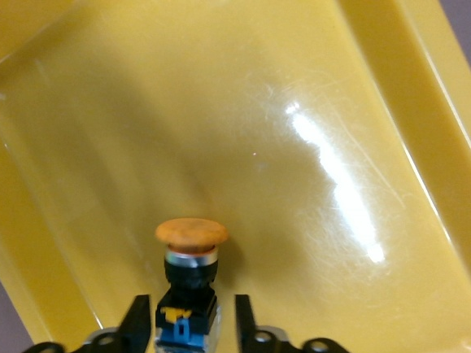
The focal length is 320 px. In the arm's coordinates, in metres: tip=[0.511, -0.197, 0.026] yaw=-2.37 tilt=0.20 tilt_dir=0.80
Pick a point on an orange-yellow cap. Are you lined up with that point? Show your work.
Orange-yellow cap: at (192, 233)
Where the gripper would land: (191, 311)
Gap right in the image ≈ 0.001 m
Gap up in the image ≈ 0.041 m
Image right, in the arm's axes = (cos(yaw), sin(yaw)) = (cos(-2.37), sin(-2.37)) = (-0.717, -0.697)
Image up, in the arm's axes = (-sin(yaw), cos(yaw)) = (0.697, -0.717)
Move = gap right × image right + gap up × image up = 0.001 × (-0.717, -0.697) + 0.041 × (0.697, -0.717) = (0.028, -0.030) m
Target = tip + move = (0.511, -0.197) + (0.028, -0.030) = (0.539, -0.227) m
Length of the move = √(0.028² + (-0.030)²) = 0.041 m
Lined up (within 0.02 m)? 0.041 ≥ 0.02, so no
